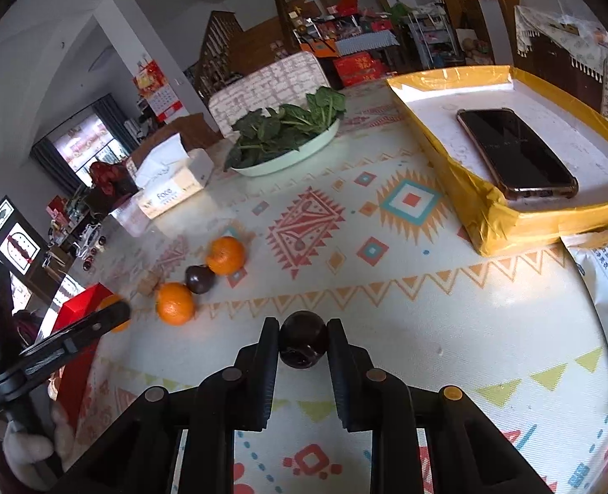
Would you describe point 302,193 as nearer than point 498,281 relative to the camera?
No

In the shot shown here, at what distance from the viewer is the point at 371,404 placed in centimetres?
6.2

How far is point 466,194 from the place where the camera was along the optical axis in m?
0.12

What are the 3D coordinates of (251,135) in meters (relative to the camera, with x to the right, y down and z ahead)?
(-0.068, -0.148, 0.310)

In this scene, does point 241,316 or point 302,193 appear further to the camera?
point 302,193

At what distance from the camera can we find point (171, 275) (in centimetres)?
25.9

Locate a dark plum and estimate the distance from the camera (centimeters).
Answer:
(302,342), 10.1 centimeters

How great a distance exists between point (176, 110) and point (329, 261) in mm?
2751

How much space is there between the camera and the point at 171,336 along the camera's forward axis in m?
0.19

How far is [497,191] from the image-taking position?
0.10 m

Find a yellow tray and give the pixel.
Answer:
[512,205]

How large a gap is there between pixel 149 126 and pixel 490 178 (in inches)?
126.05

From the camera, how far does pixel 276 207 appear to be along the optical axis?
0.26 metres

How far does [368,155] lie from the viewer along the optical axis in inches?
9.93

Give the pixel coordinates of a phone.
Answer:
(516, 153)

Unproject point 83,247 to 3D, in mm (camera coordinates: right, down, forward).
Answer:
(-817, -12, 689)

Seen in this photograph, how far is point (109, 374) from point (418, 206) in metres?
0.34

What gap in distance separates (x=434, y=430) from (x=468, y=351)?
0.06 metres

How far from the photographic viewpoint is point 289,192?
266 mm

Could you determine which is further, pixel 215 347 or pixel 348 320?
pixel 215 347
